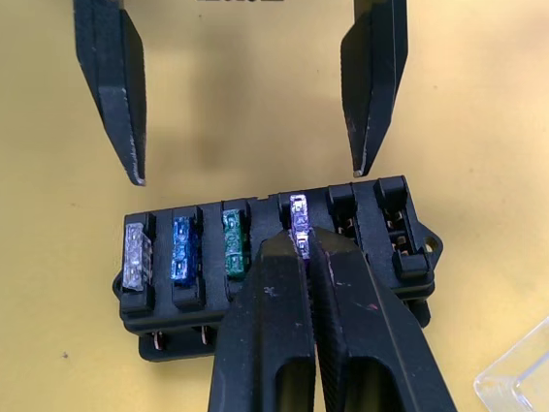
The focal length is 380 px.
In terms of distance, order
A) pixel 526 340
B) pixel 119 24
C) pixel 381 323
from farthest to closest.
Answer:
pixel 526 340 > pixel 119 24 > pixel 381 323

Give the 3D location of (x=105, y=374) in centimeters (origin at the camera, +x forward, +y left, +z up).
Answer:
(12.5, 5.7, -5.6)

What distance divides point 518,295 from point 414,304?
0.193 ft

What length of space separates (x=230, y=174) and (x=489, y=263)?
112mm

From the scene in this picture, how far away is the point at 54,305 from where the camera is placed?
0.131m

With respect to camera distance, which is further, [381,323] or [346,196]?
[346,196]

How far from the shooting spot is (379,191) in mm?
122

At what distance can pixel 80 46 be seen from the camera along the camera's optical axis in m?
0.104

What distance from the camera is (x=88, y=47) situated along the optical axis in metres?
0.105

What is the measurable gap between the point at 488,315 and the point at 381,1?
12.0cm

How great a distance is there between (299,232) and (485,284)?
97 mm

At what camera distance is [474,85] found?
0.629 ft

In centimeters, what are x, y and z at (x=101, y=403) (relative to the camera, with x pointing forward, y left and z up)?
(12.1, 5.6, -6.4)

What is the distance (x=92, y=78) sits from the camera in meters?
0.107

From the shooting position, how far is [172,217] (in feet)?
0.414

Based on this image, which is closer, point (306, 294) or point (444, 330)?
point (306, 294)

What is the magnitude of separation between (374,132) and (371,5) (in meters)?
0.038

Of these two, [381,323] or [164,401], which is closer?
[381,323]

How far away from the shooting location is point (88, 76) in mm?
106

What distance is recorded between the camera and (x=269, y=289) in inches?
2.71

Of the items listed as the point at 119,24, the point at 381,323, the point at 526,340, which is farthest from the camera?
the point at 526,340

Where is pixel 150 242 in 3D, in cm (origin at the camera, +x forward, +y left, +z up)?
(12.3, 4.0, -1.2)

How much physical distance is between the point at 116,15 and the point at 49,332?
105 millimetres
